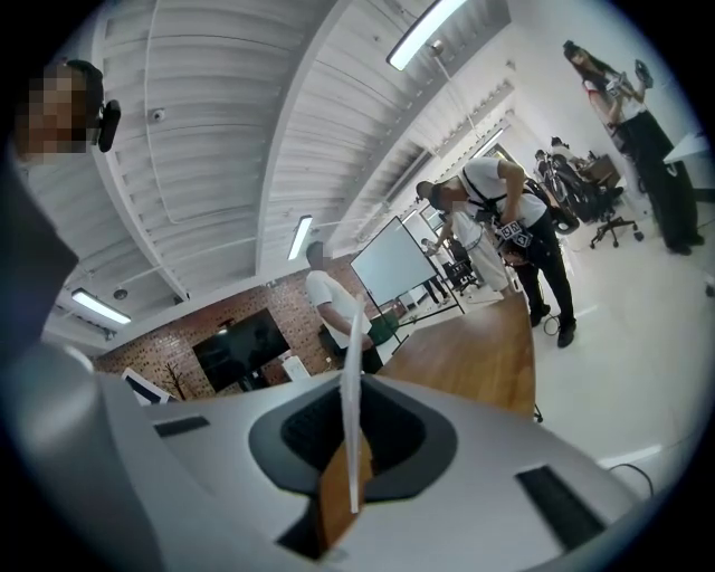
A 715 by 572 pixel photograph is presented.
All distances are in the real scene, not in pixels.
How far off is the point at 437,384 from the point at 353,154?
286.7 centimetres

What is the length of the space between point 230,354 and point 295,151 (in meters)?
2.733

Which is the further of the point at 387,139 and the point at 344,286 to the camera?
the point at 344,286

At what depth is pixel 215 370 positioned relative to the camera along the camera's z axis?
5.518 feet

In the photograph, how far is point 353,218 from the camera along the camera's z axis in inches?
159.56

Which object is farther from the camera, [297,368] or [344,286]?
[344,286]

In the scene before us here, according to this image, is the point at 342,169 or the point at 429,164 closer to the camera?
the point at 342,169

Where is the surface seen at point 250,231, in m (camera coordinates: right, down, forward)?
(-1.695, -0.816, 2.376)

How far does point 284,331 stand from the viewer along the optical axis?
10.101ft

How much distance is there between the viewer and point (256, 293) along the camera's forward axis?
3.100m

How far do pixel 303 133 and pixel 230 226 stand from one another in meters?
1.575

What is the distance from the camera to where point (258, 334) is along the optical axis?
2122mm

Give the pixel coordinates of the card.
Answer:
(354,336)

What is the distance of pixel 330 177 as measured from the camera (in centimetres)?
238.5

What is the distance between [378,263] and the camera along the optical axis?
2.461 meters

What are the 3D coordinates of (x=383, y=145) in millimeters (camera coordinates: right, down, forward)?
(426, -2160, 2204)

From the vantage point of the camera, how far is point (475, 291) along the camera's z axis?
2.743 metres

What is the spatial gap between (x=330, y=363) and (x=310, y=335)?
70.4cm
